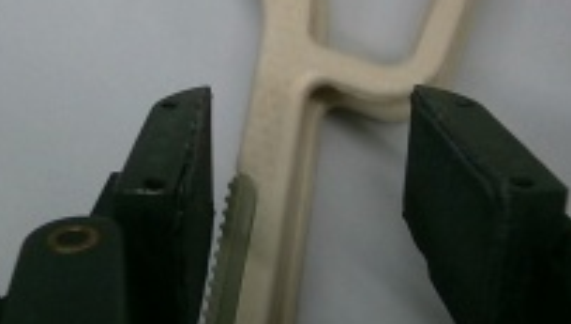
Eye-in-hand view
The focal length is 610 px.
which is nearer, pixel <88, 201> or pixel <99, 291>
=> pixel <99, 291>
From the camera's point of view, which is nearer: pixel <493, 316> or pixel <240, 181>?
=> pixel <493, 316>
Is it pixel <234, 100> or pixel <507, 156> that's farther from the camera?
=> pixel <234, 100>
distance camera pixel <189, 153>
I need it in cm.
=> 8.1 centimetres
What is the true 3D distance from pixel <189, 153> to pixel <88, 201>? I need it in cm.
=> 6.1 centimetres
dist pixel <507, 156> to pixel <240, 181>? I need it in cm.
=> 5.7 centimetres
